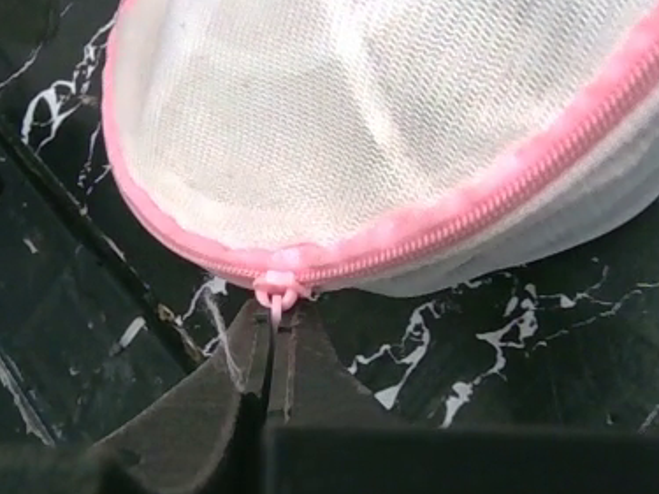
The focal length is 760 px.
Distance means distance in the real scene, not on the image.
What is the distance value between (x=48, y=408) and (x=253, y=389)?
243 mm

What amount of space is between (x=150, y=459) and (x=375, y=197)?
2.46 inches

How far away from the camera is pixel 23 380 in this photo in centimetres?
32.3

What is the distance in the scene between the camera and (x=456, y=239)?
117mm

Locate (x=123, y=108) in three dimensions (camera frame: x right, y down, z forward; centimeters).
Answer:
(-4.4, -3.0, 16.0)

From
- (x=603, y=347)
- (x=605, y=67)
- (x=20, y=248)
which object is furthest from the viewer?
(x=20, y=248)

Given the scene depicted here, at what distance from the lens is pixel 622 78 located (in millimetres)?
103

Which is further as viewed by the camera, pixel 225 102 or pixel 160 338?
pixel 160 338

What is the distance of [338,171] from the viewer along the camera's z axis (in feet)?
0.416

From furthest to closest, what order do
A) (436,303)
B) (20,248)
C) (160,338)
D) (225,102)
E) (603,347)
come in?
1. (20,248)
2. (160,338)
3. (436,303)
4. (603,347)
5. (225,102)

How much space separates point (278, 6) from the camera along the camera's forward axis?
0.436ft

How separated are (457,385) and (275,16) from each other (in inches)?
5.45

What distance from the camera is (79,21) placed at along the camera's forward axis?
35.1 centimetres

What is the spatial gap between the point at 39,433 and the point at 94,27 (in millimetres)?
181

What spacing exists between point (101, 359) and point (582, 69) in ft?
0.806

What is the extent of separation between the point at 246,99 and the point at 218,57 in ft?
0.036

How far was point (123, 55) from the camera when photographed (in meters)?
0.164

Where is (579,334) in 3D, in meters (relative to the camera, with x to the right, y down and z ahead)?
(0.071, 0.025, 0.220)

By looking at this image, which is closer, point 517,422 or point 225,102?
point 225,102

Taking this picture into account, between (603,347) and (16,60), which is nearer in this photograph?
(603,347)

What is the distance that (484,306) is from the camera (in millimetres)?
234

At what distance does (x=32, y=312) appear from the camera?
1.082ft

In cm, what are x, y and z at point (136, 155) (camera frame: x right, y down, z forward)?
(-4.0, -1.9, 15.5)
